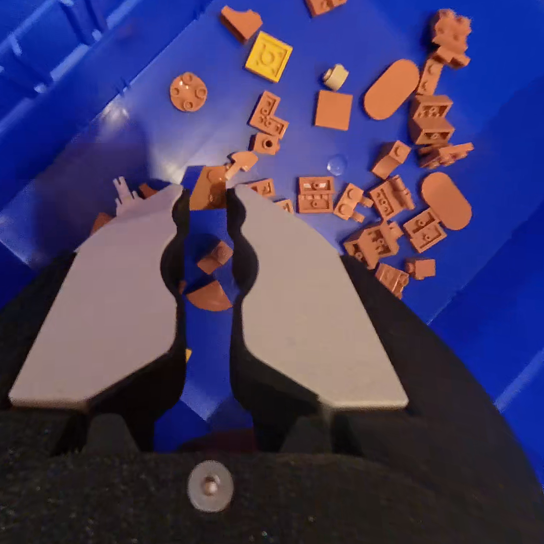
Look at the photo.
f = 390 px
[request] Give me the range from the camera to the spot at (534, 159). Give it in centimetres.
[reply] Looks like 21.1 centimetres.
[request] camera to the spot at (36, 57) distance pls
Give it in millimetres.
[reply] It's roughly 86 millimetres from the lens.
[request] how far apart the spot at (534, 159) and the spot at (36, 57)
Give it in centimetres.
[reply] The distance is about 22.6 centimetres.
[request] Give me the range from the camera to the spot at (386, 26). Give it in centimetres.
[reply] Roughly 17.5 centimetres from the viewpoint.
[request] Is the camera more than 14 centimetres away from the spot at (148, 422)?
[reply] No.
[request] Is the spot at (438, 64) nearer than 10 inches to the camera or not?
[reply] Yes.
